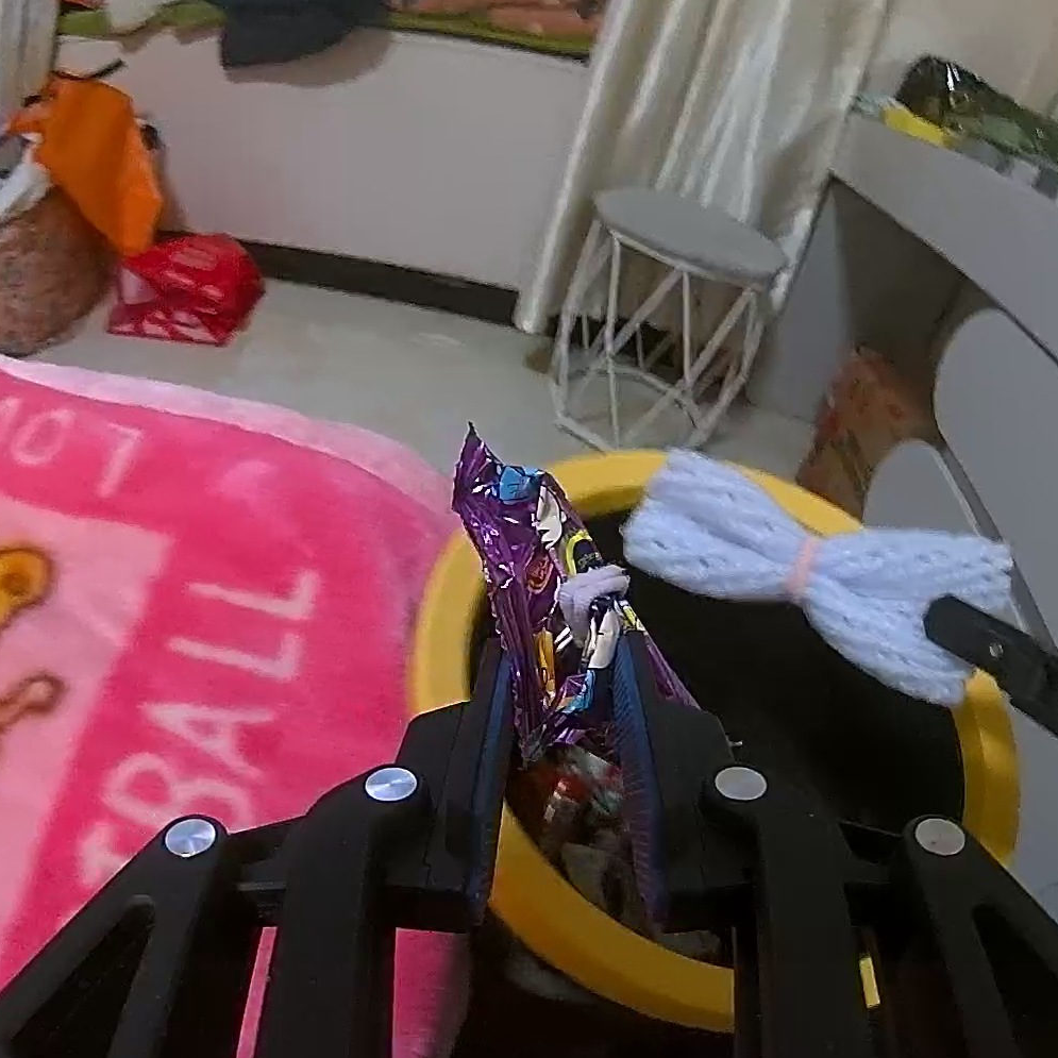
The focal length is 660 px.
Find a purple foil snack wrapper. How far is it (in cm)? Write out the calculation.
Position in the image: (557, 594)
Edge pixels: (491, 609), (625, 573)
Size in pixels = √((625 − 491)² + (609 − 573)²) = 139 px
Actual size ≈ 2.6 cm
Distance from the camera = focal length × actual size / size in pixels = 660 × 2.6 / 139 = 12.3 cm
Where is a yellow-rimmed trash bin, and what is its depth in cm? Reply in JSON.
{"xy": [610, 960], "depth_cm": 14.5}
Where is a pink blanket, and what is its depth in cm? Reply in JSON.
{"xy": [20, 615], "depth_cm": 19.5}
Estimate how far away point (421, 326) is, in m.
1.429
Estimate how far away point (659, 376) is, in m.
1.419
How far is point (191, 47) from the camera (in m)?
1.043
